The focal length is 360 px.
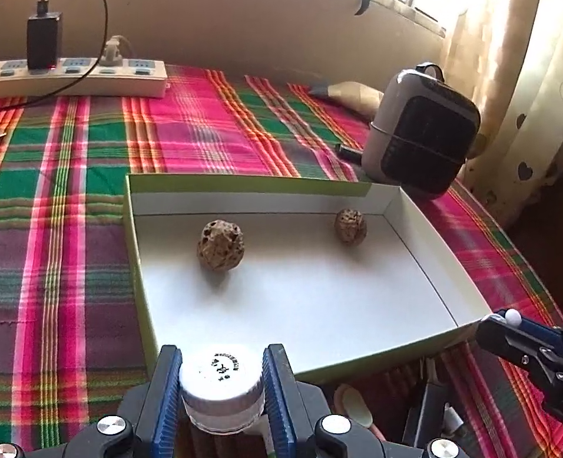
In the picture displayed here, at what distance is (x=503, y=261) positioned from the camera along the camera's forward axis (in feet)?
1.29

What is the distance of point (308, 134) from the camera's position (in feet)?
1.44

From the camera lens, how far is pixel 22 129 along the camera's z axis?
10.62 inches

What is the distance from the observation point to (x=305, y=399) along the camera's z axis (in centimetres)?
8.5

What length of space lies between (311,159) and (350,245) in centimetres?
12.9

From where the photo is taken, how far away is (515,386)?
9.59 inches

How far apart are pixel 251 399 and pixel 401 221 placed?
260 millimetres

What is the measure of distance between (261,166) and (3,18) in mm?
484

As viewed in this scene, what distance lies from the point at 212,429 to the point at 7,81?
41.2 cm

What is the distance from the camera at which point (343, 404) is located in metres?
0.16

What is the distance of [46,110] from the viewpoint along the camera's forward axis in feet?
1.01

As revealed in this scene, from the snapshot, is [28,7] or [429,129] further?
[28,7]

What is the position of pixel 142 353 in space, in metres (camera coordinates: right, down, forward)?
(-0.069, 0.063, 0.165)

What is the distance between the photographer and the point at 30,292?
0.16 metres

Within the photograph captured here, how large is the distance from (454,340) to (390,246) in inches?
4.10

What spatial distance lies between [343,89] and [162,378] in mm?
560

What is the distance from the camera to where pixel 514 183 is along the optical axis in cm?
85.7

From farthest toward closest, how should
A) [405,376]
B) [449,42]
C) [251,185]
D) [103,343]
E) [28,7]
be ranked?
[449,42], [28,7], [251,185], [405,376], [103,343]

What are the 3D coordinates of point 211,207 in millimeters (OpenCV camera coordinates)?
(-50, -16, 256)

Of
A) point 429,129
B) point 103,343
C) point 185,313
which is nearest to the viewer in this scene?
point 103,343

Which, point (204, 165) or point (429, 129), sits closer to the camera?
point (204, 165)

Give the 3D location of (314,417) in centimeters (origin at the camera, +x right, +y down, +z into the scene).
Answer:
(0.9, 4.5, 7.9)

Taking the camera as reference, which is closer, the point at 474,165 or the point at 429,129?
the point at 429,129
